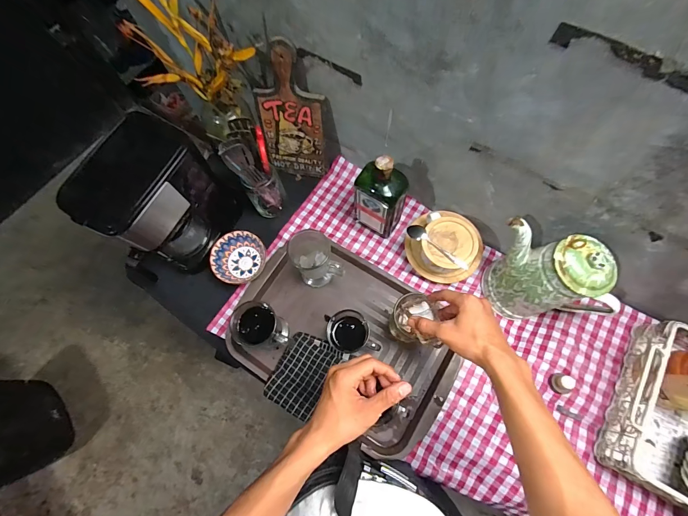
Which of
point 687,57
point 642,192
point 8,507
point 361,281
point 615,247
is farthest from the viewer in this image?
point 8,507

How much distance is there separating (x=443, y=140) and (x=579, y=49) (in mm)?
217

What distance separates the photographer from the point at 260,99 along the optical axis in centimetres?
60.8

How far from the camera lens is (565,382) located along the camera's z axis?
540 millimetres

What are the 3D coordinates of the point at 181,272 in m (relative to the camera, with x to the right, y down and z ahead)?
(-0.335, 0.031, 0.657)

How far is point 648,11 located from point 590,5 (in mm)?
44

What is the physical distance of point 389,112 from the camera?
53.6 centimetres

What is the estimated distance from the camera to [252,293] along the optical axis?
652 millimetres

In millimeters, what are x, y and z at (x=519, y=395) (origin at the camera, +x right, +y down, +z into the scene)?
(185, 145, 336)

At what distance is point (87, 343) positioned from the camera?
49.27 inches

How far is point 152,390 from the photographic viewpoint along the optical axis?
1.22 metres

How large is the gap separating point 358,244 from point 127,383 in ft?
3.70

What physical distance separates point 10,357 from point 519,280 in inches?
68.12

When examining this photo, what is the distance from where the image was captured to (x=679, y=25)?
26.5 cm

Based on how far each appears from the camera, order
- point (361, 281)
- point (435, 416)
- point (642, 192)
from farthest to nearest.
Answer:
point (361, 281) → point (435, 416) → point (642, 192)

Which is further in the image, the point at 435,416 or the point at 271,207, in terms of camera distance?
the point at 271,207

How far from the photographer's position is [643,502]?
0.50 meters

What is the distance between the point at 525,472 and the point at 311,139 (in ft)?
2.04

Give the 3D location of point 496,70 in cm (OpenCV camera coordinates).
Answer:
(18.3, -22.4, 38.2)

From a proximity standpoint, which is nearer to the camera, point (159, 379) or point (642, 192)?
point (642, 192)

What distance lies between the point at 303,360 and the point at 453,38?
1.798 ft

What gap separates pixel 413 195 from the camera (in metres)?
0.72
